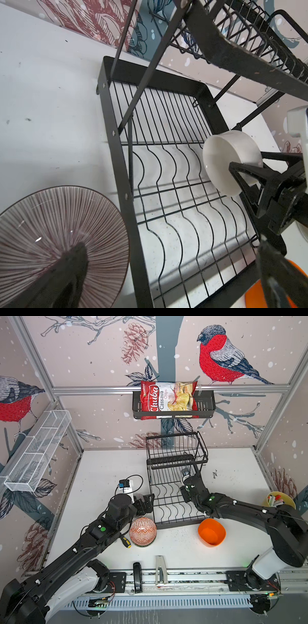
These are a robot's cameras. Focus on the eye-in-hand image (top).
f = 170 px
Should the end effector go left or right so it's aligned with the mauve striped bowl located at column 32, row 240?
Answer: Left.
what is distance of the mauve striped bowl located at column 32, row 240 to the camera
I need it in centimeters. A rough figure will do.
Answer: 17 centimetres.
